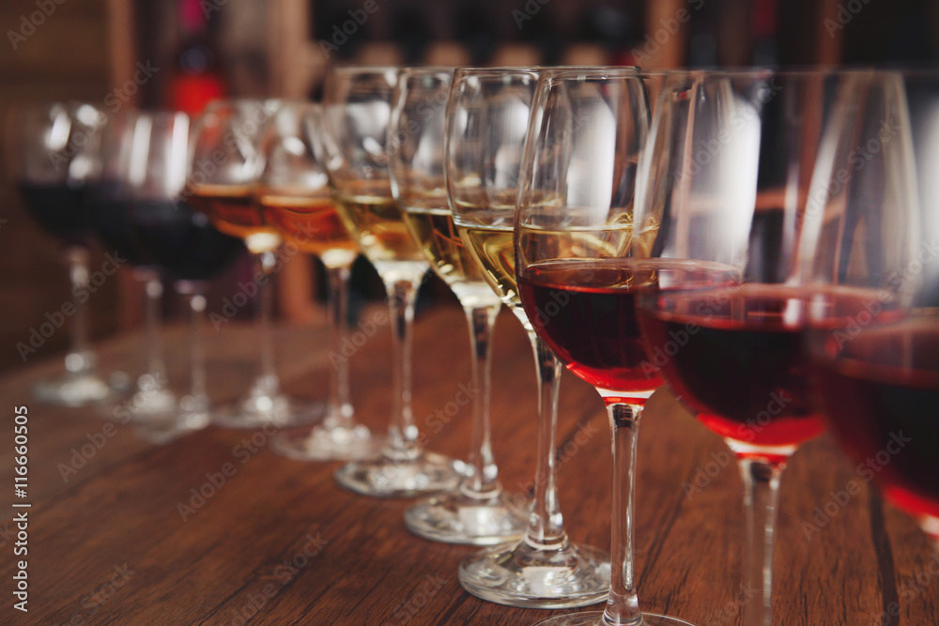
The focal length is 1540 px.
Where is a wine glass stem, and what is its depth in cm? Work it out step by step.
Position in the image: (546, 455)
Edge pixels: (532, 331), (546, 549)
Size in pixels = sqrt((546 - 532)**2 + (549 - 331)**2) = 218 px
True size ~ 8.7 cm
Distance = focal length * true size / size in pixels = 1540 * 8.7 / 218 = 61.5 cm
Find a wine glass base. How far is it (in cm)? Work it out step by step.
Position in the image: (538, 575)
Edge pixels: (459, 573), (608, 577)
Size in pixels = sqrt((608 - 459)**2 + (577 - 573)**2) = 149 px
True size ~ 5.8 cm
Distance = focal length * true size / size in pixels = 1540 * 5.8 / 149 = 59.9 cm
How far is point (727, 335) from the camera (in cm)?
47.7
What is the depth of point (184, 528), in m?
0.648
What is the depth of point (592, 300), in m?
0.539
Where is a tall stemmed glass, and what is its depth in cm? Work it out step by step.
Position in the image: (489, 244)
Edge pixels: (478, 71), (546, 604)
Size in pixels = sqrt((546 - 478)**2 + (604 - 71)**2) = 537 px
True size ~ 21.1 cm
Distance = focal length * true size / size in pixels = 1540 * 21.1 / 537 = 60.5 cm
